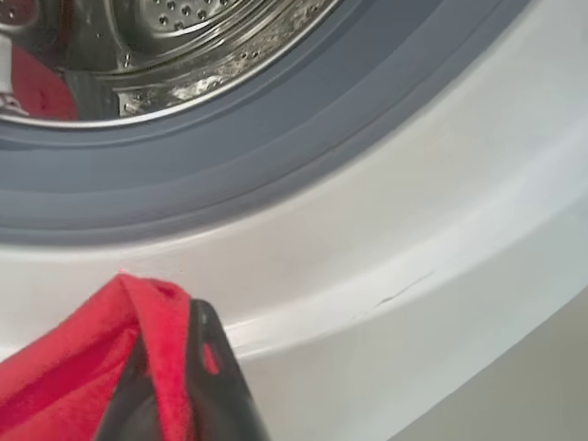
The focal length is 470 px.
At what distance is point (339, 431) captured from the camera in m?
0.334

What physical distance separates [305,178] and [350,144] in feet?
0.068

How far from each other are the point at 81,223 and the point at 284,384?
0.153m

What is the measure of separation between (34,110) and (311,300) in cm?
16.6

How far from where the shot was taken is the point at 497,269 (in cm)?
23.0

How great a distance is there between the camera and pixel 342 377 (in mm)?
274

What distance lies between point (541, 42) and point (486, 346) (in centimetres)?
17.2

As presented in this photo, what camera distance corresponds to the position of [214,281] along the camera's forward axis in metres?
0.216

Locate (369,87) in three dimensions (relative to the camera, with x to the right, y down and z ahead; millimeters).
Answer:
(24, -44, 167)

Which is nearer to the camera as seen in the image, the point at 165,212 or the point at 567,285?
the point at 165,212

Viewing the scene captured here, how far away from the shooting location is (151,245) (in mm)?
192

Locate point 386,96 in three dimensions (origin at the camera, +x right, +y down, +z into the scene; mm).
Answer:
(30, -41, 169)

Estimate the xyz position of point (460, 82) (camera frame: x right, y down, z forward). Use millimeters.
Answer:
(55, -47, 178)

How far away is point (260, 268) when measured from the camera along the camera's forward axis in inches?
8.57

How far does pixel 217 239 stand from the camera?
200 millimetres

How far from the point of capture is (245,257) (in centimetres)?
21.1

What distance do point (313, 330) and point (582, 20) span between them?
0.516ft

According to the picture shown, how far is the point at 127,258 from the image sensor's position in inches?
7.59

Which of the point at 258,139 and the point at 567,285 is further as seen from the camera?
the point at 567,285

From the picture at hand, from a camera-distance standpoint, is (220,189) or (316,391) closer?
(220,189)

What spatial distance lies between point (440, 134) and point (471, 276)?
73mm
